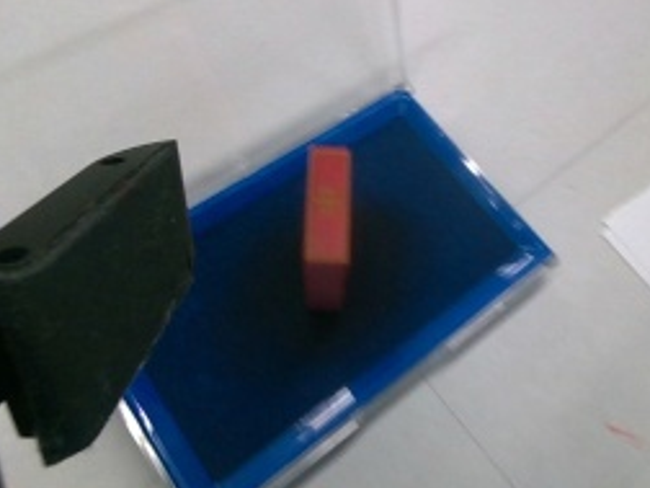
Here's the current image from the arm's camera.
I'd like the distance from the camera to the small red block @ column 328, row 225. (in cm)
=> 14 centimetres
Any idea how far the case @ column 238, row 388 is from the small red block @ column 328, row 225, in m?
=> 0.06 metres
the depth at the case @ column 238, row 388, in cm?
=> 16 centimetres
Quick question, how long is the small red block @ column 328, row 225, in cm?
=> 5 centimetres
